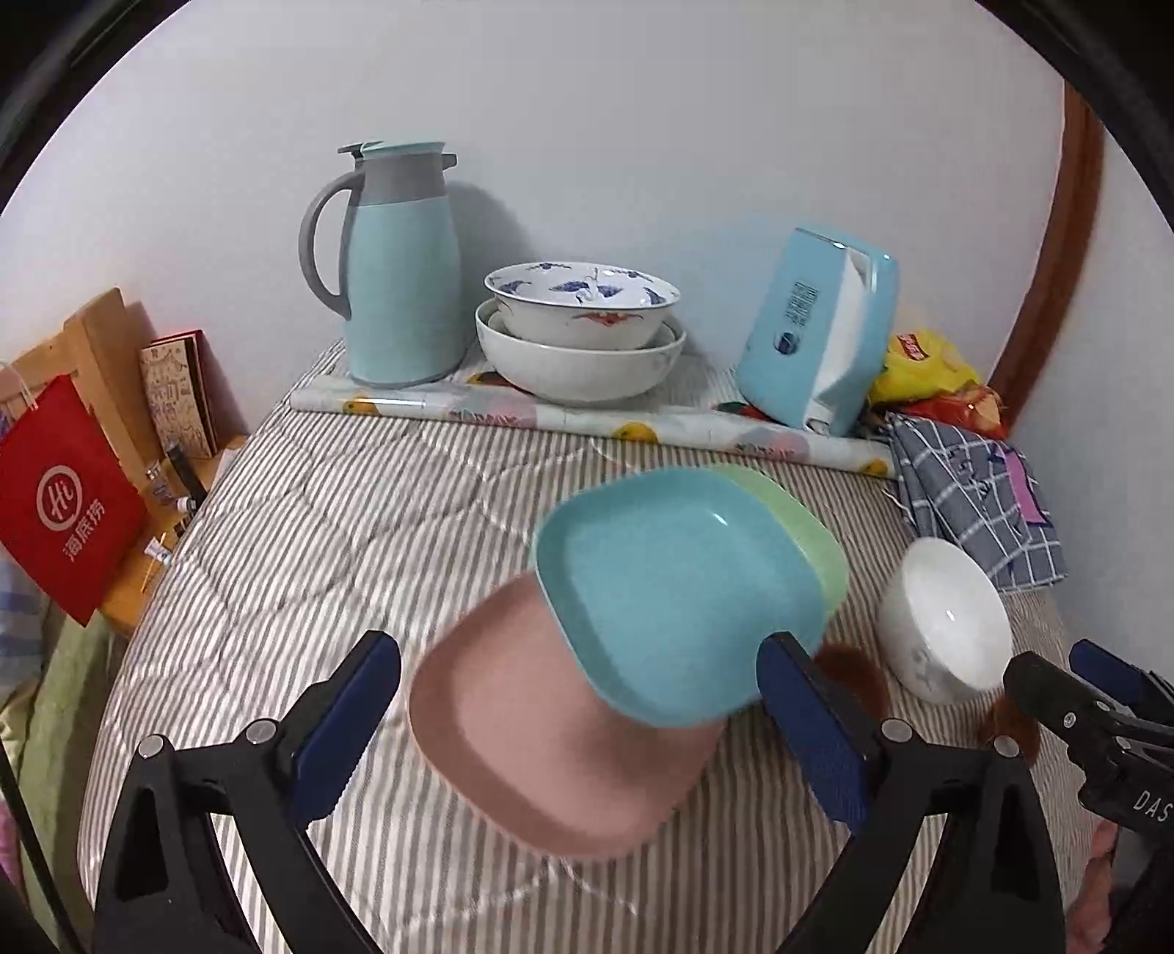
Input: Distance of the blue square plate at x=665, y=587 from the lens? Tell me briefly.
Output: 24.3 centimetres from the camera.
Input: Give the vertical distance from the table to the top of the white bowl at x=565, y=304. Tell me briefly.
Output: It reaches 11.0 centimetres.
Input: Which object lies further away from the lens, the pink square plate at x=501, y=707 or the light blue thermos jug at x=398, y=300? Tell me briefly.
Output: It's the light blue thermos jug.
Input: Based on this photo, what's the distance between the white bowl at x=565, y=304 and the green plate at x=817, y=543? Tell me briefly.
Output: I'd say 25.4 centimetres.
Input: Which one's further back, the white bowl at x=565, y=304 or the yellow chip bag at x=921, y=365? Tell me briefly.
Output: I'd go with the yellow chip bag.
